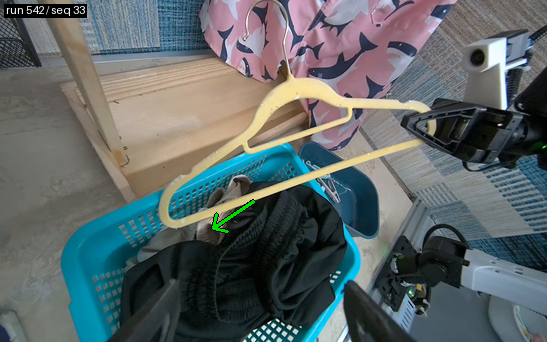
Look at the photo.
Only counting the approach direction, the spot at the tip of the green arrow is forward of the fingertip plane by 14 centimeters.
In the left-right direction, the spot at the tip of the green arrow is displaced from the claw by 7 centimeters left.
